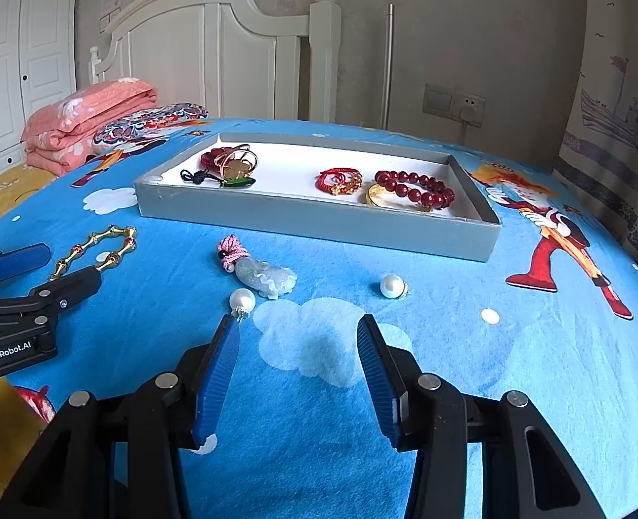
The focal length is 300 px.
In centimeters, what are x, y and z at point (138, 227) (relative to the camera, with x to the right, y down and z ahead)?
(-15.1, -2.6, 22.3)

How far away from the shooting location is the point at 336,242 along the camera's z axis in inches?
8.62

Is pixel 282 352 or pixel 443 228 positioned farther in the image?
pixel 443 228

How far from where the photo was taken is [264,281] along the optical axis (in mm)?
164

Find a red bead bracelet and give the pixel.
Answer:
(415, 187)

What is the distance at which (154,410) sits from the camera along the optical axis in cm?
6.1

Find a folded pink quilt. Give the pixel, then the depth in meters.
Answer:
(94, 120), 0.822 meters

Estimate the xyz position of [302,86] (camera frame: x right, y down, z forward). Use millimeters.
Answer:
(-45, -535, 840)

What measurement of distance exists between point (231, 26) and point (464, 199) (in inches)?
39.29

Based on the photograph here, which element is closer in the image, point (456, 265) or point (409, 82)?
point (456, 265)

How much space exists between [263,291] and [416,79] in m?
0.815

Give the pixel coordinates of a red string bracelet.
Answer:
(338, 179)

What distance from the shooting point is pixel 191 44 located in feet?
2.878

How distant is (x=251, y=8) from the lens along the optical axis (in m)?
0.727

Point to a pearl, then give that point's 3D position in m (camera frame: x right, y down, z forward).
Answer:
(242,301), at (-0.039, 0.021, 0.152)

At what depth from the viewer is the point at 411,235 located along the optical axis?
0.667 ft

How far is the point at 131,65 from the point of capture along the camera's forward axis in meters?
1.045

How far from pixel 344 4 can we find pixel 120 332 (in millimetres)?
966

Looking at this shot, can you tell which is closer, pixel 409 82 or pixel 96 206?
pixel 96 206

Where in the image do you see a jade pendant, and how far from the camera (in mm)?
(267, 278), 165 mm

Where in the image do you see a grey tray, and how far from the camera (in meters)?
(311, 224), 0.212 meters

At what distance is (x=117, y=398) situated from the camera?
2.66 inches

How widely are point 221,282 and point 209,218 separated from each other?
71 millimetres
